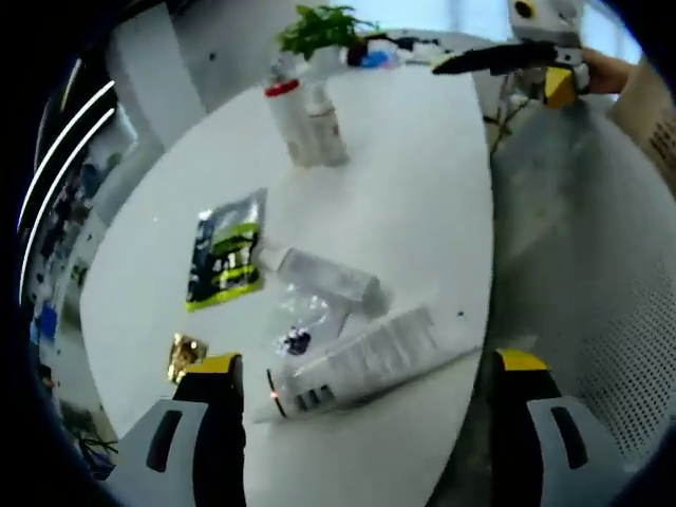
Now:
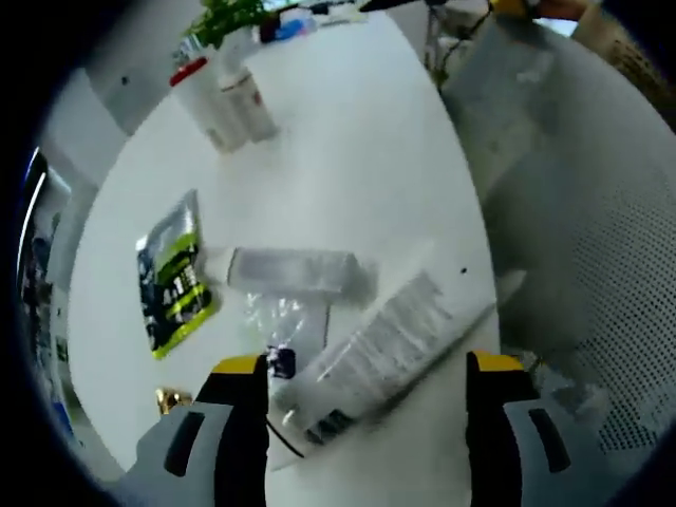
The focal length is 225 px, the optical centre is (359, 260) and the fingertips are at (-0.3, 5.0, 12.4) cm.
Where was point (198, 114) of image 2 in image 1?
[284, 128]
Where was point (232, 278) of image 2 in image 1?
[282, 270]
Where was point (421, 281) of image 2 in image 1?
[421, 313]
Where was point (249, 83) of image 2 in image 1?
[332, 116]
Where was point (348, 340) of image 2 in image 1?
[353, 338]
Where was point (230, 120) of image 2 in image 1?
[310, 142]
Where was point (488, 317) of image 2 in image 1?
[470, 355]
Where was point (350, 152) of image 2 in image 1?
[400, 196]
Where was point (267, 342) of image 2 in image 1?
[293, 324]
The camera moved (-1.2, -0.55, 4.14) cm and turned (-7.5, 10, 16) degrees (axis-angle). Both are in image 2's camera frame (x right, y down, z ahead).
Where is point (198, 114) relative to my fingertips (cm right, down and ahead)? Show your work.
In image 1: (284, 128)
Lens distortion: too large to triangulate
Depth: about 15.3 cm
Right of the camera: about -17.3 cm
Down from the camera: about -15.5 cm
Offset = (right, down, depth) - fingertips = (-17.3, -15.5, 15.3) - (-0.3, 5.0, 12.4) = (-17.0, -20.5, 2.9) cm
Would closing now pinch that exact spot? no
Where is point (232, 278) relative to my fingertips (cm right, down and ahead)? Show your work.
In image 1: (282, 270)
Lens distortion: too large to triangulate
Depth: about 13.1 cm
Right of the camera: about -8.4 cm
Down from the camera: about 1.2 cm
Offset = (right, down, depth) - fingertips = (-8.4, 1.2, 13.1) - (-0.3, 5.0, 12.4) = (-8.1, -3.8, 0.7) cm
Would closing now pinch that exact spot? no
